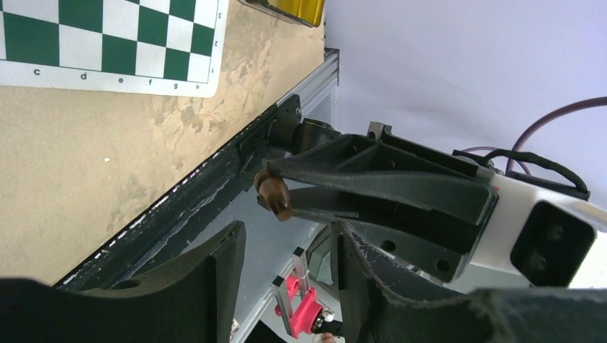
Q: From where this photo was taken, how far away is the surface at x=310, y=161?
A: That's 18.9 cm.
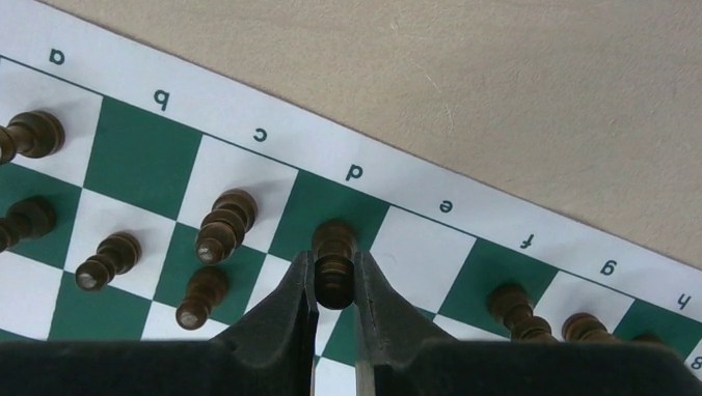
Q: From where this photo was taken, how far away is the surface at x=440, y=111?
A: That's 16.5 cm.
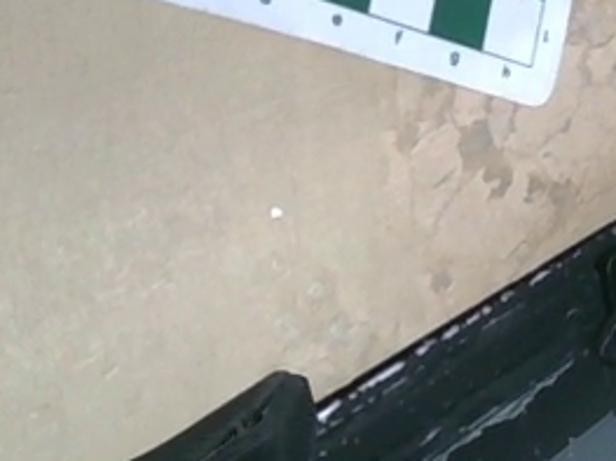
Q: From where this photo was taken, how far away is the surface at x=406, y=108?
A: That's 50.5 cm.
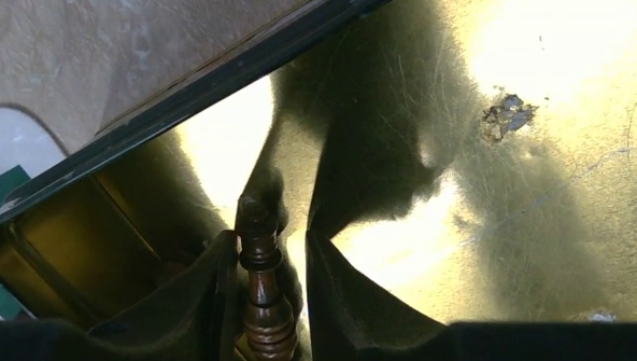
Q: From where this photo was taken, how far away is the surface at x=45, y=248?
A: That's 11.9 cm.
